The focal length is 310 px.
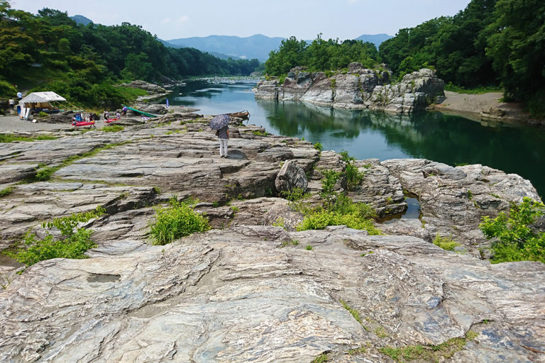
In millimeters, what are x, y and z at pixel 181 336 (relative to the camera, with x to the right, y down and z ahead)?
(-1603, 2726, 5457)

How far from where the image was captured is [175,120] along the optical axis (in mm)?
34875

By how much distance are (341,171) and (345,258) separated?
14.1m

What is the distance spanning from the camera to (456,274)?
8086 millimetres

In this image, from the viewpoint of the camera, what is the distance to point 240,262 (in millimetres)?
8141

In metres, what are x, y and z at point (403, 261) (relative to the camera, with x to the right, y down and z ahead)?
(3.53, 2.15, 8.36)

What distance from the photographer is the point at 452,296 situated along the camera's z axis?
7035mm

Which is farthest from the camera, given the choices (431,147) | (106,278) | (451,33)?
(451,33)

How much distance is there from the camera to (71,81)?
56875 millimetres

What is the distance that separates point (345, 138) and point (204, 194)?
38.6 metres

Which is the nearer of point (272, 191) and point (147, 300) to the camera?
point (147, 300)

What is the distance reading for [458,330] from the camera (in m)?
5.95

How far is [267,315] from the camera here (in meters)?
5.86

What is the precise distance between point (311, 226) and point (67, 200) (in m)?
9.88

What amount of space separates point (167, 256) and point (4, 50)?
6416 centimetres

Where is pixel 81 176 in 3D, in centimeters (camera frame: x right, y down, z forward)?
(-909, -22, 1475)

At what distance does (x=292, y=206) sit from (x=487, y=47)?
64.1m

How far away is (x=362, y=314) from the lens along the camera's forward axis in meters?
6.44

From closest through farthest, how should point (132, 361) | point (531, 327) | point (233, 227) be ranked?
point (132, 361) < point (531, 327) < point (233, 227)

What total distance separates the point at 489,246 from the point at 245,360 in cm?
1657

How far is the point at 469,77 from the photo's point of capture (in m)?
77.9

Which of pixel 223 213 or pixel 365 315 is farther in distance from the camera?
pixel 223 213

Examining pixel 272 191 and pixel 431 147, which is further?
pixel 431 147
